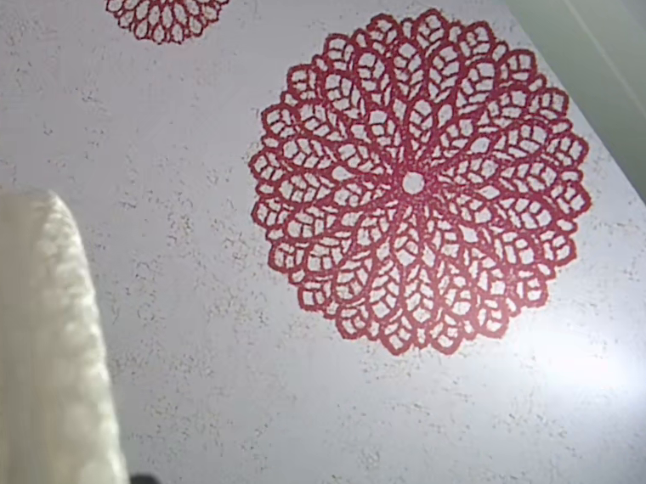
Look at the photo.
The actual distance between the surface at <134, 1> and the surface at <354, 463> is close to 592 millimetres.
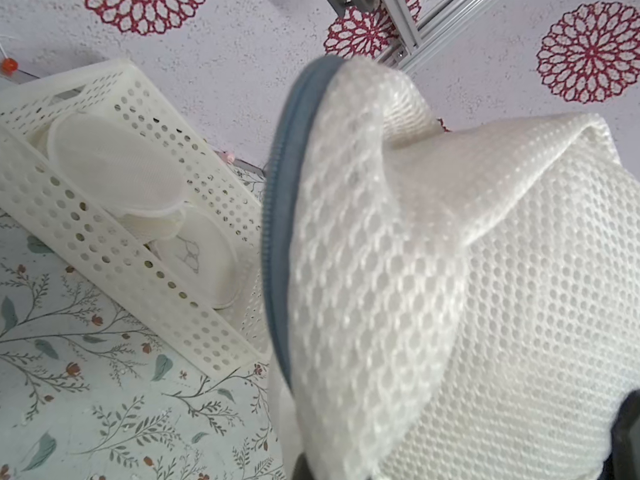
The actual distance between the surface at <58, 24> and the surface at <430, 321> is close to 613 millimetres.
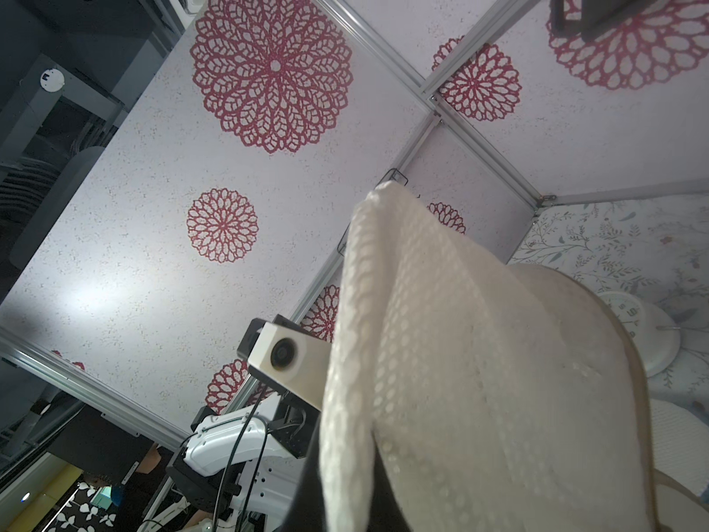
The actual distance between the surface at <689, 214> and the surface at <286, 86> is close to 805 millimetres.
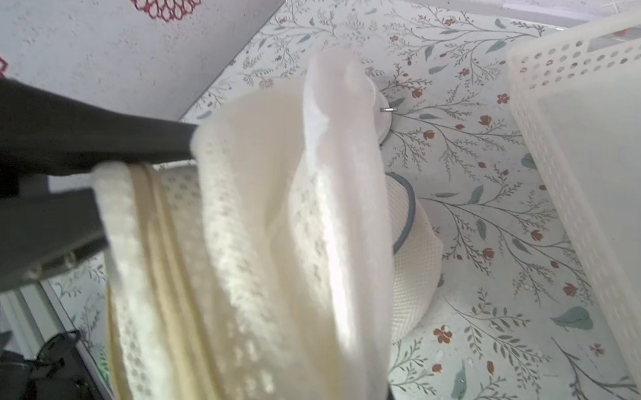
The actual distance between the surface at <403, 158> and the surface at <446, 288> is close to 166 millimetres.
